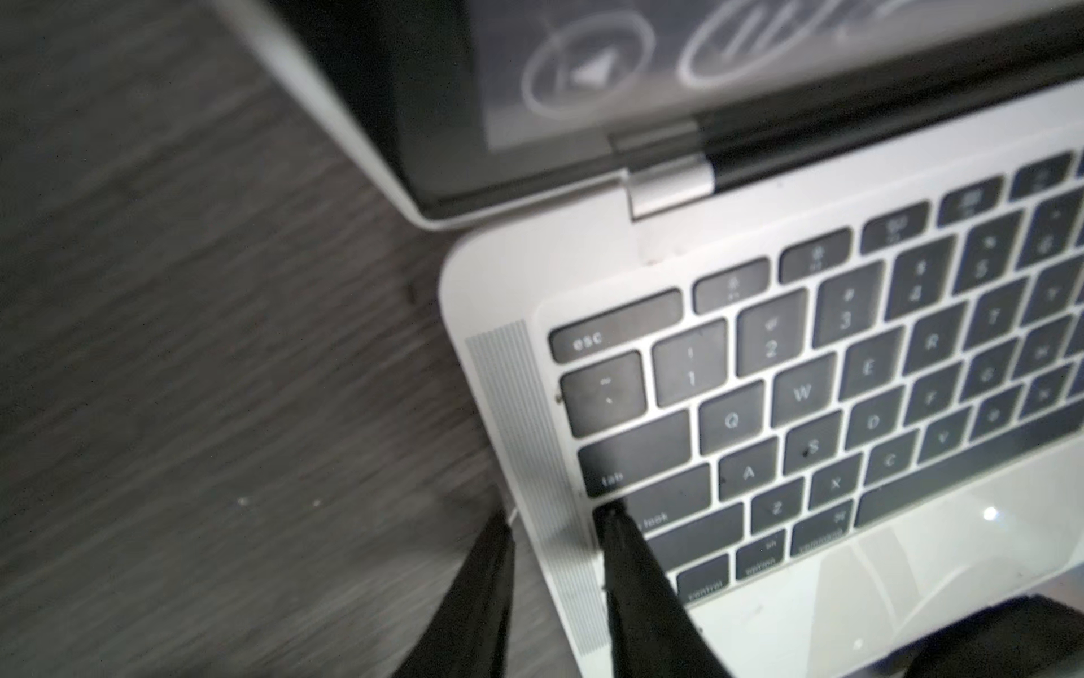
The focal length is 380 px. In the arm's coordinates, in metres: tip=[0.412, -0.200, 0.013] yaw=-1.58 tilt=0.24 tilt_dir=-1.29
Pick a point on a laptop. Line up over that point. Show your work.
Laptop: at (762, 298)
Spot straight below the gripper: (552, 540)
Offset right in the picture ~ 0.041 m
Offset up in the picture ~ 0.059 m
Picture right, in the arm's axes = (cos(yaw), sin(yaw)) = (cos(-1.58), sin(-1.58)) = (-0.009, -1.000)
Picture up, in the arm's axes = (-sin(yaw), cos(yaw)) = (1.000, -0.009)
Move = offset right * picture right + offset up * picture up = 0.041 * (-0.009, -1.000) + 0.059 * (1.000, -0.009) = (0.059, -0.042) m
New position = tip + move = (0.412, -0.200) + (0.059, -0.042) = (0.471, -0.242) m
Length of the move = sqrt(0.059**2 + (-0.042)**2) = 0.072 m
Already lined up (within 0.02 m)? 0.072 >= 0.02, so no
